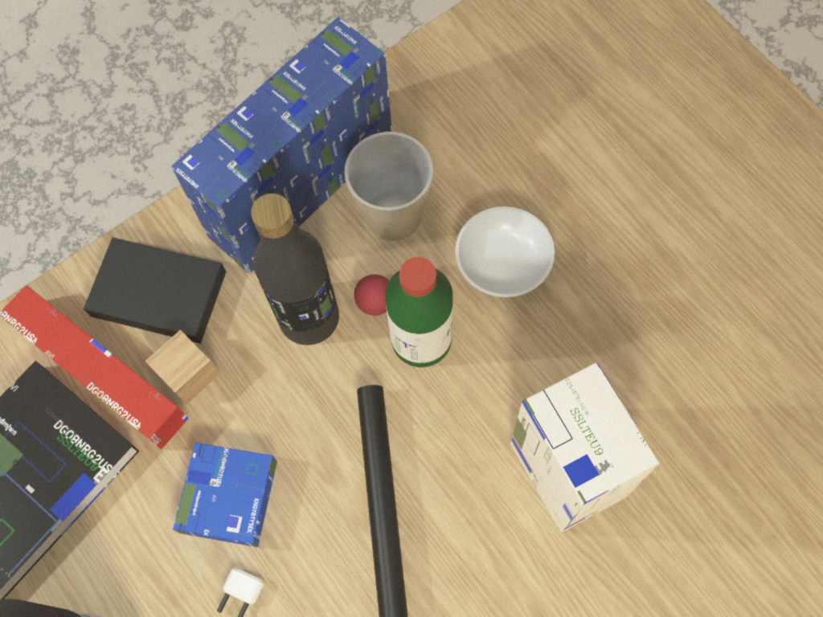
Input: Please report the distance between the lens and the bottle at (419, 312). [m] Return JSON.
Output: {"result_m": 0.840}
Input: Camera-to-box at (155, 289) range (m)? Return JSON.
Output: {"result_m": 0.968}
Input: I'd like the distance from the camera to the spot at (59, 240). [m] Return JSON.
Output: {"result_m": 1.691}
